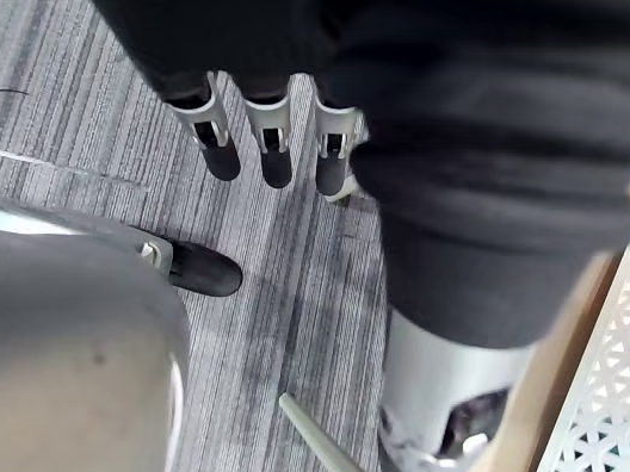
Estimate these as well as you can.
| depth at pixel (74,399) (inches) | 4.3 |
| depth at pixel (44,285) (inches) | 4.9 |
| distance from camera to pixel (573,146) (inches) | 1.8 |
| pixel (16,448) depth value (inches) | 3.6 |
| distance pixel (44,285) to pixel (65,268) (inches) | 0.8 |
| closer one (pixel (362,264), pixel (504,358)) | pixel (504,358) |
